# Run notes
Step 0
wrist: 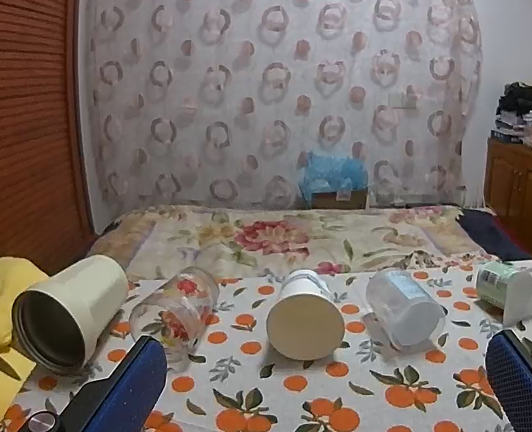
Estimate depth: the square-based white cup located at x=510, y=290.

The square-based white cup located at x=510, y=290 sits 0.361 m from the camera.

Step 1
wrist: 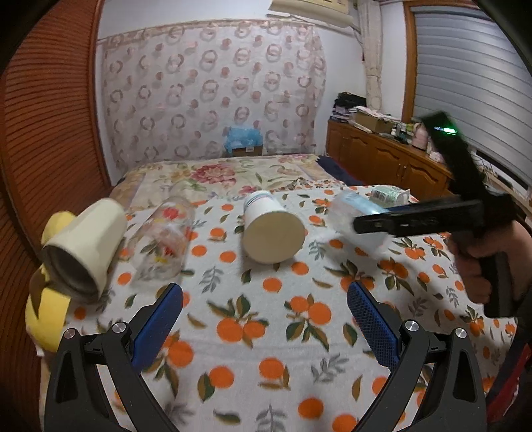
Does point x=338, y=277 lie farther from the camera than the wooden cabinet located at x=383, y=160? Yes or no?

No.

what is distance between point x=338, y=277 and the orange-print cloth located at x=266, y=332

The Euclidean distance from point x=338, y=277 to the orange-print cloth located at x=266, y=332 measures 0.109 m.

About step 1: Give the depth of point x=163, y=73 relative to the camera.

Point x=163, y=73 appears at a camera distance of 1.338 m.

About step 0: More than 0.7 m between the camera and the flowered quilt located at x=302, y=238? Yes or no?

Yes.

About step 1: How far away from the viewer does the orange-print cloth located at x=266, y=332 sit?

The distance from the camera to the orange-print cloth located at x=266, y=332 is 0.170 m.

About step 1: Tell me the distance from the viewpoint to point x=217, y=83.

Measured from the camera, point x=217, y=83 is 1.572 m away.

